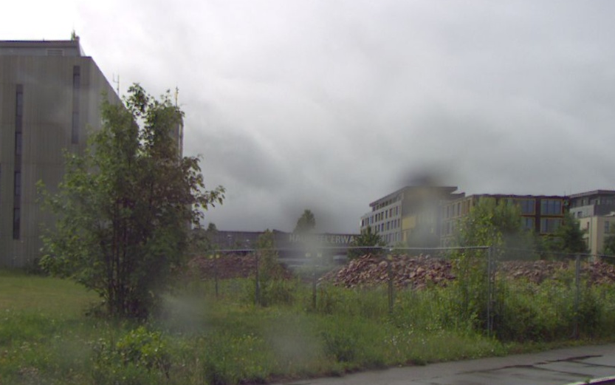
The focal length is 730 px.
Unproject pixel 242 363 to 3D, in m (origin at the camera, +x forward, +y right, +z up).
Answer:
(9.56, -0.86, -2.18)

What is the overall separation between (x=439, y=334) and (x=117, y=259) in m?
7.36

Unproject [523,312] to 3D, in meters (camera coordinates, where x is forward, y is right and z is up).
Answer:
(16.16, 4.51, -2.48)

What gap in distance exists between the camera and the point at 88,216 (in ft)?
49.1

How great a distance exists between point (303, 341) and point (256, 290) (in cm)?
1184

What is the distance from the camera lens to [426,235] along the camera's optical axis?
268ft

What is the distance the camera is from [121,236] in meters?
16.5

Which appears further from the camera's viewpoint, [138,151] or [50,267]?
[138,151]

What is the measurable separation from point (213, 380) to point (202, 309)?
40.6 ft

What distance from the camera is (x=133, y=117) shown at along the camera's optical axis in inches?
638

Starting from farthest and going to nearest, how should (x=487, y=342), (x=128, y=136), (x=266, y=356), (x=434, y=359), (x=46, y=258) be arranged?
(x=128, y=136), (x=46, y=258), (x=487, y=342), (x=434, y=359), (x=266, y=356)

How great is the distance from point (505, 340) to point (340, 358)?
505 centimetres

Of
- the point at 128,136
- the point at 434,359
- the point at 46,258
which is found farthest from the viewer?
the point at 128,136

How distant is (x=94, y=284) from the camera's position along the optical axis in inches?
630

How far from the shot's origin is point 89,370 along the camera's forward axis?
26.4ft

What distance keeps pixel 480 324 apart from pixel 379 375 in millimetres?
5451

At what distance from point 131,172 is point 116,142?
0.76 meters

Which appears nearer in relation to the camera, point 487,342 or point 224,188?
point 487,342

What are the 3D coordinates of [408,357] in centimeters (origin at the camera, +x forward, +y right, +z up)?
(1177, 158, -251)

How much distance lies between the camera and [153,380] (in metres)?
8.04

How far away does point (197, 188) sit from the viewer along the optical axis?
17062 mm

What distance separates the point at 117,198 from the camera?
653 inches

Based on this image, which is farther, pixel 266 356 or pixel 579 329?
pixel 579 329
